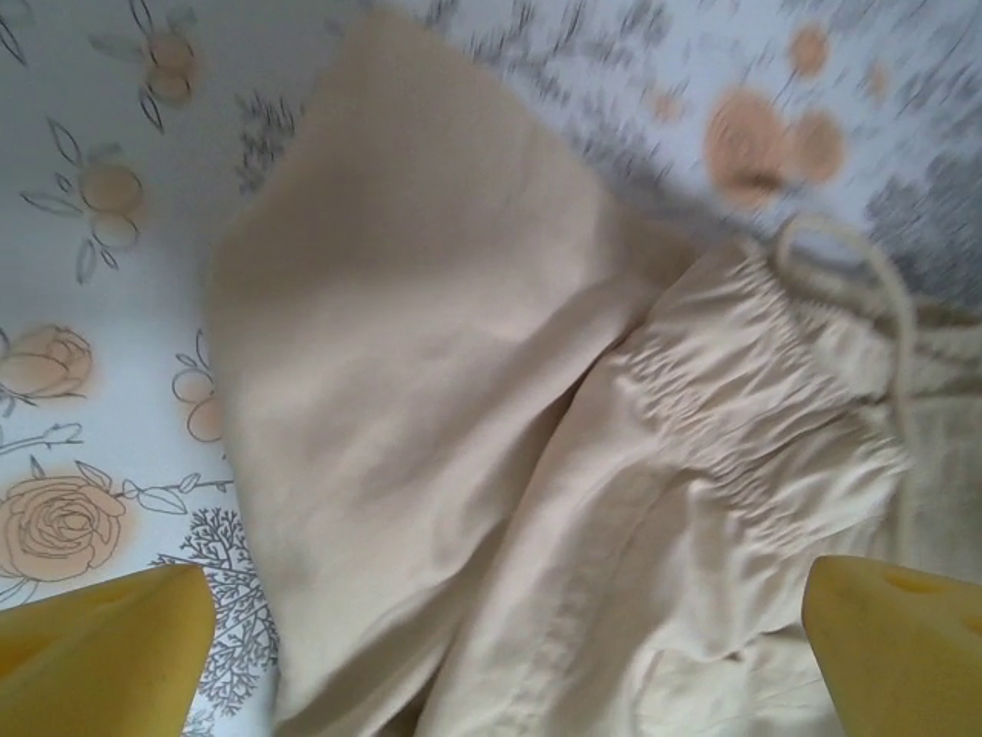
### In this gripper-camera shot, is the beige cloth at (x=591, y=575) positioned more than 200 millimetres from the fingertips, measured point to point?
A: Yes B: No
B: No

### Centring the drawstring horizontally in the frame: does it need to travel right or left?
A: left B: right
A: left

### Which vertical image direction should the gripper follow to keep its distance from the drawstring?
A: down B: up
A: down

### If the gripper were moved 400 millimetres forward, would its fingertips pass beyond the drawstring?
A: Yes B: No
A: Yes

